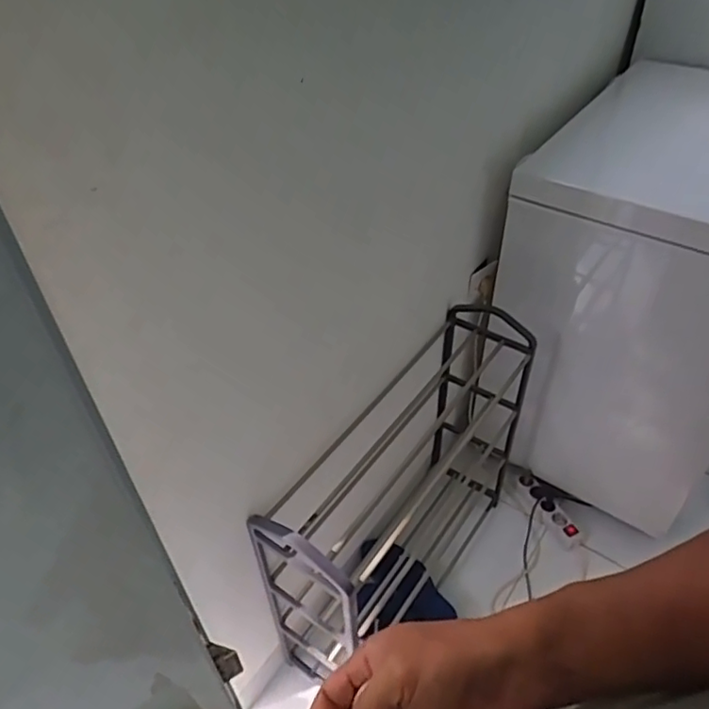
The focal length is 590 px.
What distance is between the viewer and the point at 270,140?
118.4 cm

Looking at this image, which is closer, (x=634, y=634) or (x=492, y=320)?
(x=634, y=634)

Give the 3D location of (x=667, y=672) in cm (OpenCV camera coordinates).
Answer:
(17.5, 17.7, 32.8)

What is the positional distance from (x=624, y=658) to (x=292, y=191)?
3.658 feet

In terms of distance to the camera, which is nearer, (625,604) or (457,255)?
(625,604)

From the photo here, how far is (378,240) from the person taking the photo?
131.6cm

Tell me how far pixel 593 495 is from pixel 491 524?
0.270 meters

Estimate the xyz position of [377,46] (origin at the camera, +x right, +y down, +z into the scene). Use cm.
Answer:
(3.1, -40.9, 78.2)

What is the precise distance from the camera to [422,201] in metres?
1.145

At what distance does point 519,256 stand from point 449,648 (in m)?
0.972

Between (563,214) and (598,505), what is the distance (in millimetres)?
829

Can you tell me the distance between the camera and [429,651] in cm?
32.4

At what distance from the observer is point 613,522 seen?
1487mm

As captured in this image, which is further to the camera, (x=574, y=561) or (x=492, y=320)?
(x=574, y=561)

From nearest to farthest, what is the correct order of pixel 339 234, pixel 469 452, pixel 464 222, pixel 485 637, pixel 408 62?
pixel 485 637 < pixel 408 62 < pixel 464 222 < pixel 339 234 < pixel 469 452

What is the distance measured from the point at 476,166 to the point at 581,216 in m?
0.207

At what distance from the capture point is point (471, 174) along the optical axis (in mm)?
1016

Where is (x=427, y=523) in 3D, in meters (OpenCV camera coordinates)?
(0.186, 0.432, 1.502)

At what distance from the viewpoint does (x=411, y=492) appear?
60.72 inches

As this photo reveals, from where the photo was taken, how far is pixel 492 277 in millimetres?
1262

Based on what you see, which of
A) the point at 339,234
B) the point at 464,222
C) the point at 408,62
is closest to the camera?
the point at 408,62

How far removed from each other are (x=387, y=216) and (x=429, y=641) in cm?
100.9

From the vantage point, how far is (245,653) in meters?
1.202
